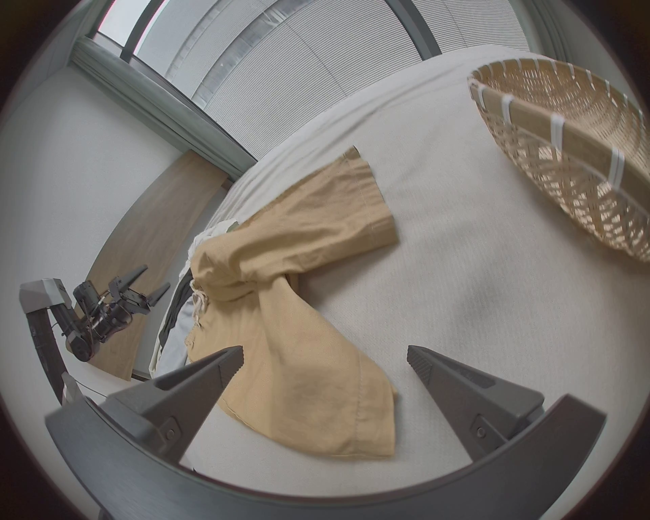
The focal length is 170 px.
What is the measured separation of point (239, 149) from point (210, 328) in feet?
4.181

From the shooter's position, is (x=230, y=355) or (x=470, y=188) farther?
(x=470, y=188)

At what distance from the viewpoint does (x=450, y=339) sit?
8.6 centimetres

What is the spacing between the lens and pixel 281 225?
0.183 metres

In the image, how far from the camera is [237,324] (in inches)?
9.48

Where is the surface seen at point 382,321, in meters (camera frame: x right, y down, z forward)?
(0.042, 0.045, 0.121)

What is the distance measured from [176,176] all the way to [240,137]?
540mm

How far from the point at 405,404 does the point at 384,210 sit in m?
0.157

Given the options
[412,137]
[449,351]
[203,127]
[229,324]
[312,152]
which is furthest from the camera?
[203,127]

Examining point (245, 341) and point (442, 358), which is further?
point (245, 341)

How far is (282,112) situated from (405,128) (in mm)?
1108

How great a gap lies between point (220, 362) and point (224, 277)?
19.8 centimetres

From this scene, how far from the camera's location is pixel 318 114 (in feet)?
3.065

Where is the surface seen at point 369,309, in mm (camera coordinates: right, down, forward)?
(35, 39, 132)

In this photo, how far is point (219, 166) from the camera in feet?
3.747

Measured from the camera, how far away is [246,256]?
188 millimetres

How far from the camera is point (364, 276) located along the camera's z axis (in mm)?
150

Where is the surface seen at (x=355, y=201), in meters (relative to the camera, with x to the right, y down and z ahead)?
(0.035, -0.067, 0.193)

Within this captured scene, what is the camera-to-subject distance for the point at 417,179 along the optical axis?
0.163m

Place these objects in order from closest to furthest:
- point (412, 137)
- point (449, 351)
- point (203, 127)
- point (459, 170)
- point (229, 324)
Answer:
point (449, 351) < point (459, 170) < point (412, 137) < point (229, 324) < point (203, 127)

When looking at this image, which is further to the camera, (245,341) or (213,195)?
(213,195)

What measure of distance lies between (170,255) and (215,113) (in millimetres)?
1025

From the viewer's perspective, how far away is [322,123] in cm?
58.7
